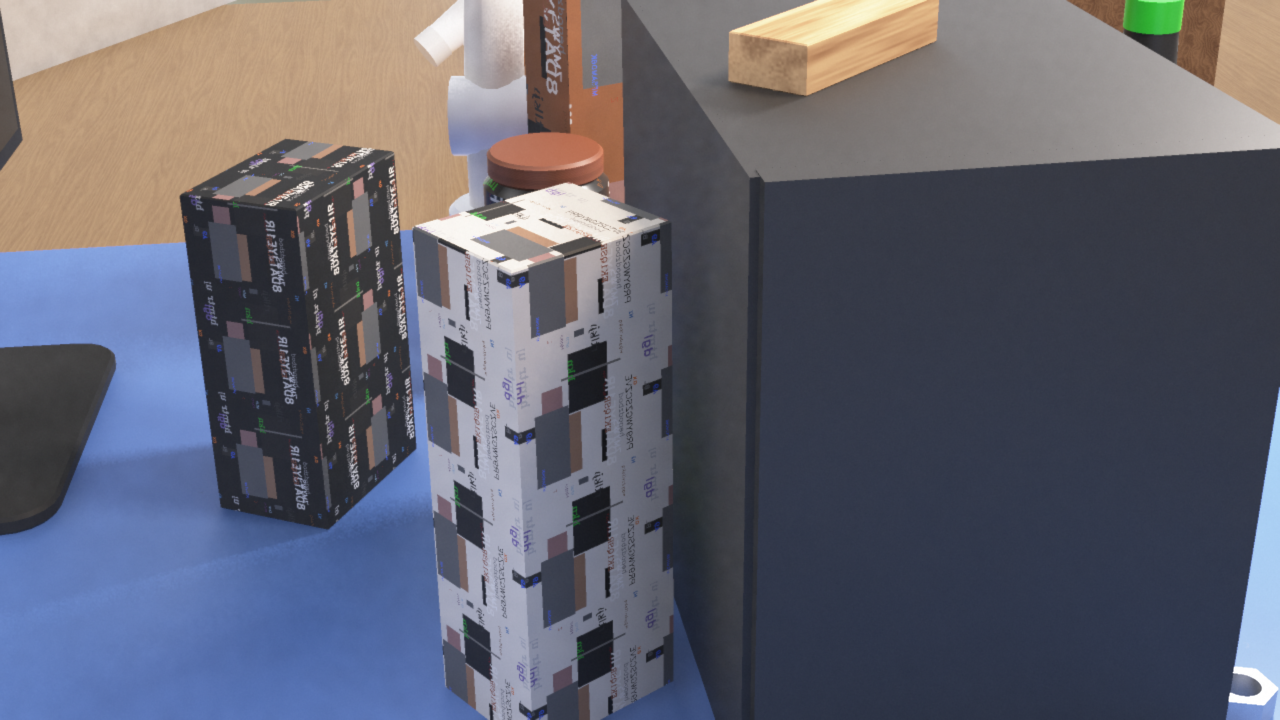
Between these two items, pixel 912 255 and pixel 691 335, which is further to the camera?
pixel 691 335

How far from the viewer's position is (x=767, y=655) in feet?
2.11

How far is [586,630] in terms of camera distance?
0.70 metres

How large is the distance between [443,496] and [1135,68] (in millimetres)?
328

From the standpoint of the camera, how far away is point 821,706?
2.158 feet

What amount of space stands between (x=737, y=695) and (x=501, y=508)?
117mm

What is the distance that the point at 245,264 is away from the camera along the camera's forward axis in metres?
0.82

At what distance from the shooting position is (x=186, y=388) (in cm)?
102.0

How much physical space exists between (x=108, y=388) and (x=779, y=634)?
21.19 inches

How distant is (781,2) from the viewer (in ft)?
2.61

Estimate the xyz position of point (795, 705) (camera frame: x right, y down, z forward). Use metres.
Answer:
(0.060, 0.132, 0.655)

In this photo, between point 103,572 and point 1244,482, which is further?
point 103,572

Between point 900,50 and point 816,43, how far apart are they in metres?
0.07

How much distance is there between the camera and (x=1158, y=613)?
0.67m

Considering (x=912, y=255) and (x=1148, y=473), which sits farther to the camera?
(x=1148, y=473)

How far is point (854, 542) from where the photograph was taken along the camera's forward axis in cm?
62.9

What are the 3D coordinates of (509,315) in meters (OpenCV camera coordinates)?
(-0.047, -0.016, 0.619)
